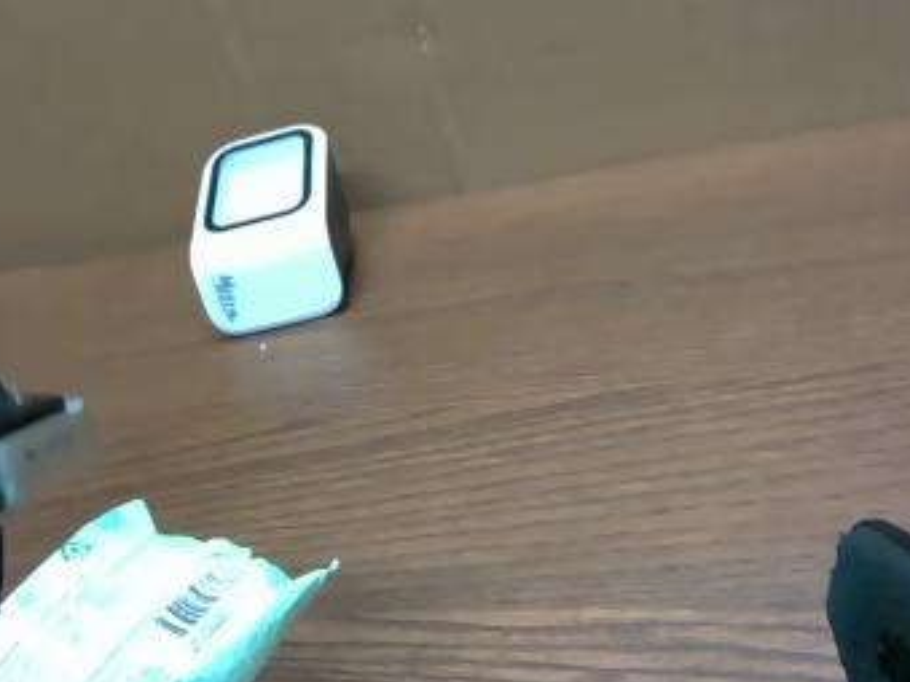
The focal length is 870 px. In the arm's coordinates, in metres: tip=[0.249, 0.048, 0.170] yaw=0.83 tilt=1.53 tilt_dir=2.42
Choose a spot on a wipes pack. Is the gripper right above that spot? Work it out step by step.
Wipes pack: at (130, 618)
Going straight down, the gripper lands: below the picture
Error right in the picture ≈ -0.096 m
Error up in the picture ≈ 0.075 m
Picture right, in the arm's axes = (cos(yaw), sin(yaw)) = (cos(0.83), sin(0.83)) = (0.675, 0.738)
Picture up, in the arm's axes = (-sin(yaw), cos(yaw)) = (-0.738, 0.675)
Move = error right × picture right + error up × picture up = -0.096 × (0.675, 0.738) + 0.075 × (-0.738, 0.675) = (-0.120, -0.020) m
New position = tip + move = (0.249, 0.048) + (-0.120, -0.020) = (0.129, 0.028) m
Distance to move = √((-0.120)² + (-0.020)²) = 0.122 m
Lined up (within 0.02 m)? 0.122 ≥ 0.02, so no
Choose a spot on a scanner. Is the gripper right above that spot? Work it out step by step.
Scanner: at (272, 224)
Going straight down, the gripper lands: below the picture
Error right in the picture ≈ -0.134 m
Error up in the picture ≈ 0.407 m
Picture right, in the arm's axes = (cos(yaw), sin(yaw)) = (cos(0.83), sin(0.83)) = (0.675, 0.738)
Picture up, in the arm's axes = (-sin(yaw), cos(yaw)) = (-0.738, 0.675)
Move = error right × picture right + error up × picture up = -0.134 × (0.675, 0.738) + 0.407 × (-0.738, 0.675) = (-0.391, 0.176) m
New position = tip + move = (0.249, 0.048) + (-0.391, 0.176) = (-0.142, 0.224) m
Distance to move = √((-0.391)² + 0.176²) = 0.429 m
Lined up (within 0.02 m)? 0.429 ≥ 0.02, so no
